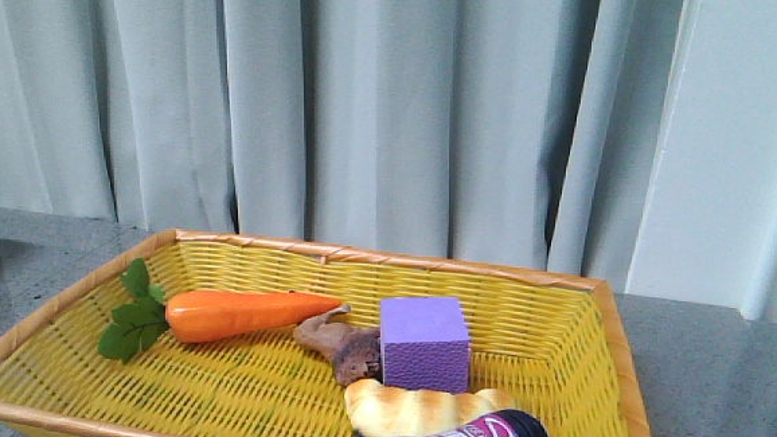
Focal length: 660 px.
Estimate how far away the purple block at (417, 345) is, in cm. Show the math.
True size ≈ 6.0 cm
Opposite edges: (381, 345), (469, 345)
Size in the image = 469 − 381 = 88 px
Depth = focal length × true size / size in the image = 660 × 6.0 / 88 = 45.0 cm
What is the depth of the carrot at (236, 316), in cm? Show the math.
True size ≈ 11.3 cm
Opposite edges: (166, 316), (311, 316)
Size in the image = 311 − 166 = 145 px
Depth = focal length × true size / size in the image = 660 × 11.3 / 145 = 51.4 cm
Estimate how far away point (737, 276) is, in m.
0.66
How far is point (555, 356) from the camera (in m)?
0.52
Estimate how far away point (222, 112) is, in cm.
68.5
